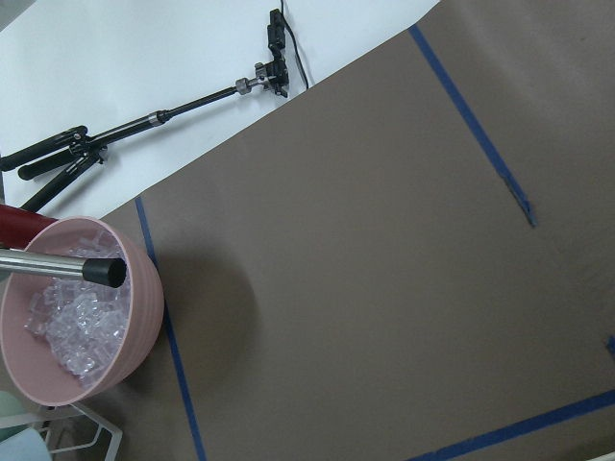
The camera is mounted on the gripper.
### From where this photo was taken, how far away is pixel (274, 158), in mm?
Roughly 520mm from the viewpoint.

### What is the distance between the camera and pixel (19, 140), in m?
I'd estimate 0.89m.

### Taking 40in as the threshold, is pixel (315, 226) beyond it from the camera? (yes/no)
No.

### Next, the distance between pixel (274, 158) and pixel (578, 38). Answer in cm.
Best guess: 32cm.

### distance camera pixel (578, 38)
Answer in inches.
16in from the camera.

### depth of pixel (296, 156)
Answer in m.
Roughly 0.51m.

